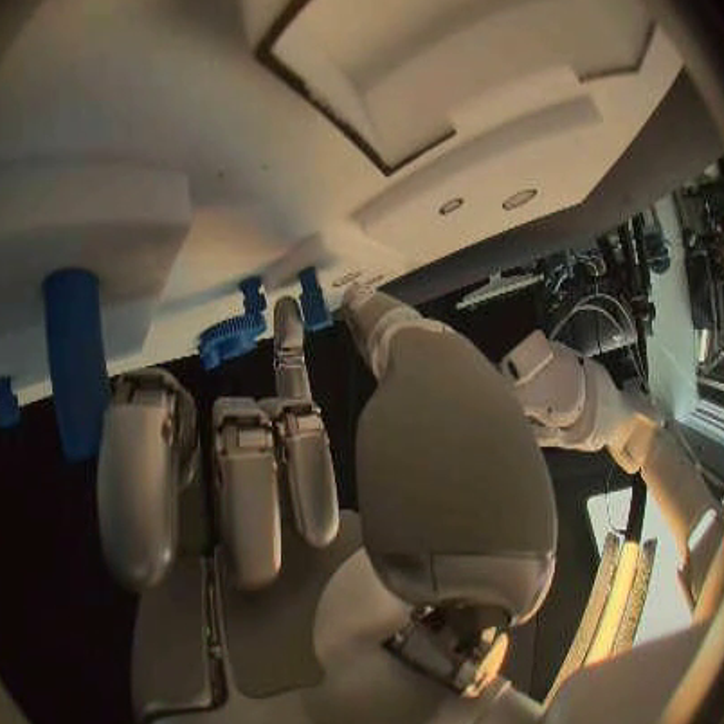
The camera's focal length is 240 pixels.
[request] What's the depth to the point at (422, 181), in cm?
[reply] Seen from the camera, the point at (422, 181) lies at a depth of 8.6 cm.
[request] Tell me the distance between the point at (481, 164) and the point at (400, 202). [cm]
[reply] The point at (481, 164) and the point at (400, 202) are 3.5 cm apart.
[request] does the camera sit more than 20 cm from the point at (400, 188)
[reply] no
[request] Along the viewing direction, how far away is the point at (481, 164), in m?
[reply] The range from the camera to the point at (481, 164) is 0.077 m.
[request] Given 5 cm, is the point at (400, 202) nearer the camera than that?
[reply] no
